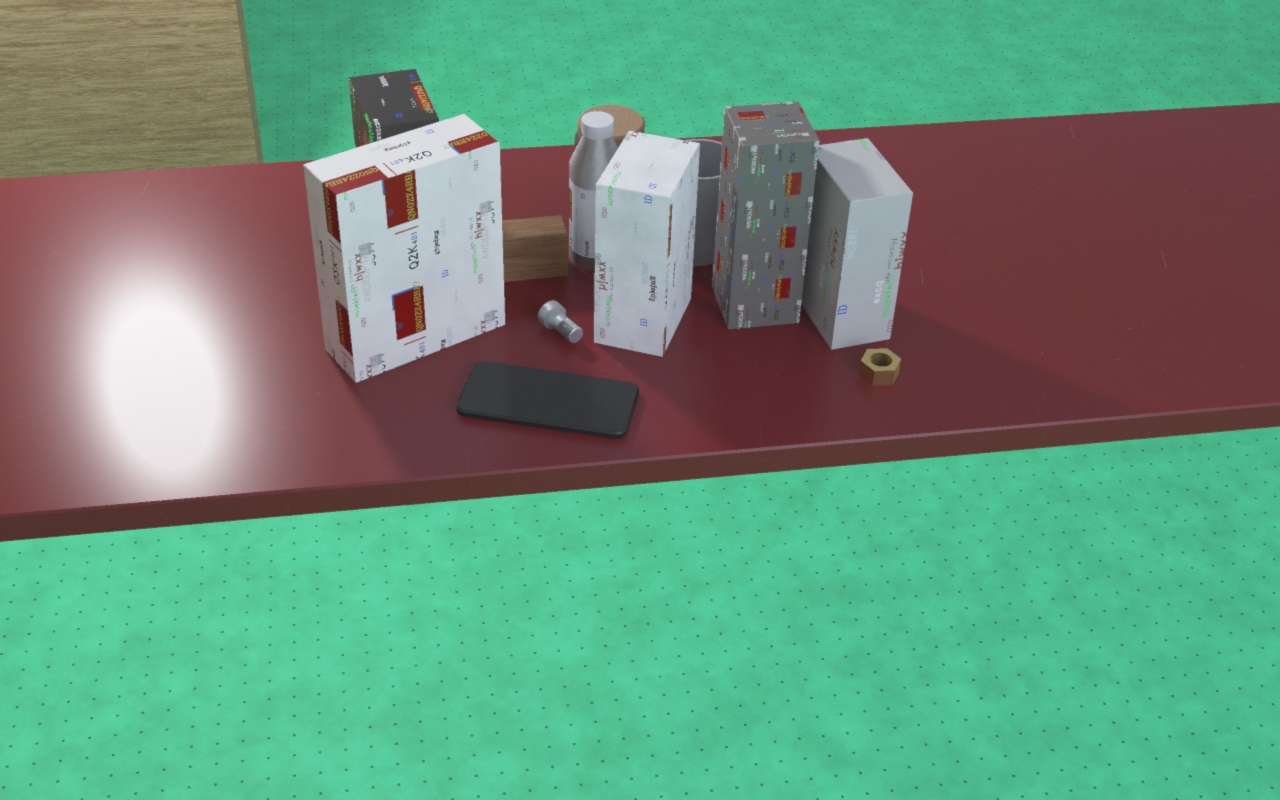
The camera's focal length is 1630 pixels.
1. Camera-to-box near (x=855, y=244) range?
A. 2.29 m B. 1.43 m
B.
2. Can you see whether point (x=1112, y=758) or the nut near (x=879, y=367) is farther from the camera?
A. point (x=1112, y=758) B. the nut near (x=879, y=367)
A.
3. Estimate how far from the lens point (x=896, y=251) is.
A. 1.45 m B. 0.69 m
A.
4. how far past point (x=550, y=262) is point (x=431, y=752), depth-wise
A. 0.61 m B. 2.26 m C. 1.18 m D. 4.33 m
A.
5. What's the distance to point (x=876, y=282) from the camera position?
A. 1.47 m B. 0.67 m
A.
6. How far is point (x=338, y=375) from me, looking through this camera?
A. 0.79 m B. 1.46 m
B.
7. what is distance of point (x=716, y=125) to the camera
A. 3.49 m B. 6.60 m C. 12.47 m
A.
